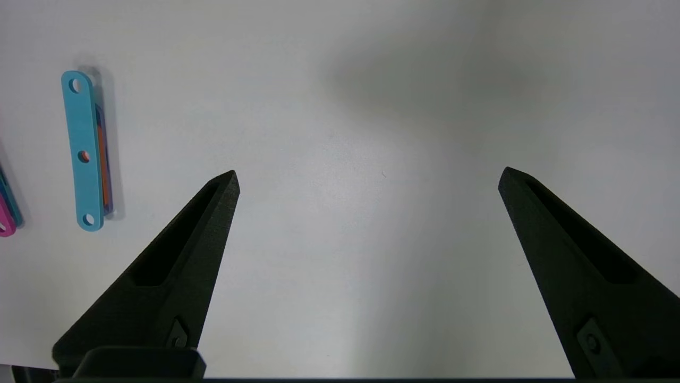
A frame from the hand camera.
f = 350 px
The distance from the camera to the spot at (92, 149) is 0.248 meters.
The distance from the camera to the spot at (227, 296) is 0.284 meters.
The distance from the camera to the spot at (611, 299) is 0.073 meters.
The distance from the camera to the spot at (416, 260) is 0.258 meters.
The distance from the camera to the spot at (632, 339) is 0.067 meters.
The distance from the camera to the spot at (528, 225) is 0.106 meters.
